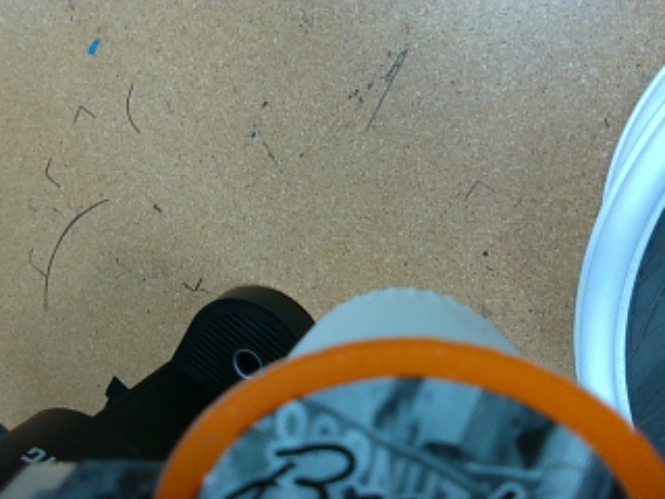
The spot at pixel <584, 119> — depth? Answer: 15.3in
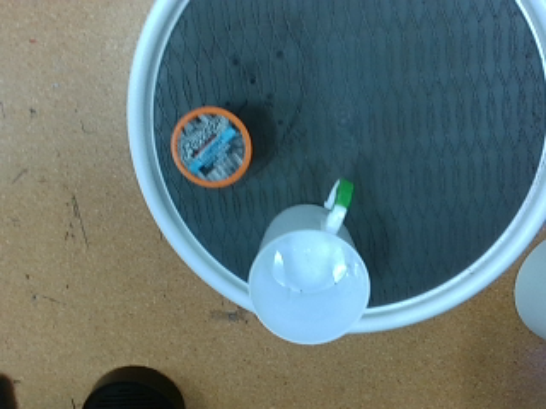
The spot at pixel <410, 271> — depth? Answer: 15.5in
